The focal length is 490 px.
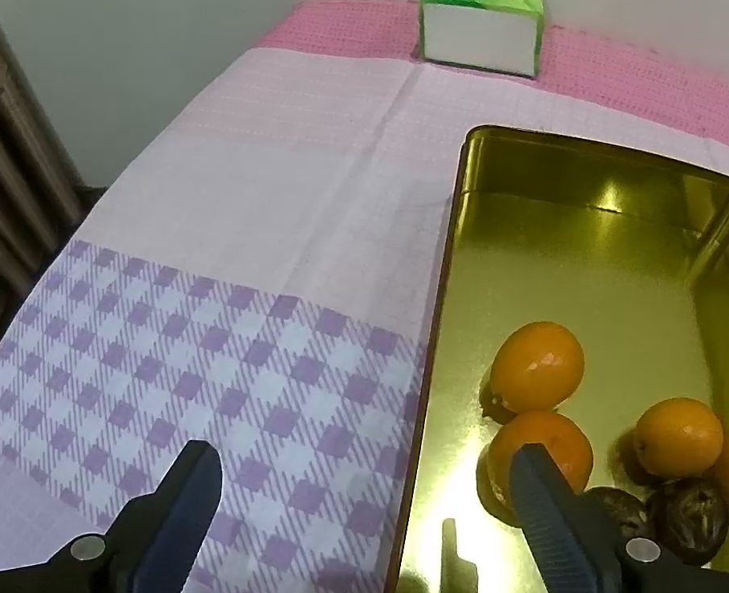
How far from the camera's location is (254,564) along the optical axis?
0.565ft

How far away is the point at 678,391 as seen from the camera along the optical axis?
200 millimetres

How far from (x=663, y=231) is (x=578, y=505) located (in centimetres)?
23.4

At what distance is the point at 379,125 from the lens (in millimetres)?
324

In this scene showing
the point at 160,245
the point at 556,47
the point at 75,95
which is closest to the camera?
the point at 160,245

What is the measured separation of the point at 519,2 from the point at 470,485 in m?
0.341

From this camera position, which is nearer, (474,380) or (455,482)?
(455,482)

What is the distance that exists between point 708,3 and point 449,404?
1.511 ft

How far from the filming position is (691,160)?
0.975 ft

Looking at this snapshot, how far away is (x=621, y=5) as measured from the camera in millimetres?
375

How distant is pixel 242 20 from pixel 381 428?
1.809ft

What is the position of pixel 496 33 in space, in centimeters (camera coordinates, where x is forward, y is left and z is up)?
(33.7, -10.3, 20.7)

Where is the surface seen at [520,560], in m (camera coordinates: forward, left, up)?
(0.166, -0.061, -0.103)

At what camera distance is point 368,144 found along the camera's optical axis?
311mm

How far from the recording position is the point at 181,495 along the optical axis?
86 mm

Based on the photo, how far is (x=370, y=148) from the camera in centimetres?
30.9

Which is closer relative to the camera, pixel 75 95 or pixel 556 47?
pixel 556 47
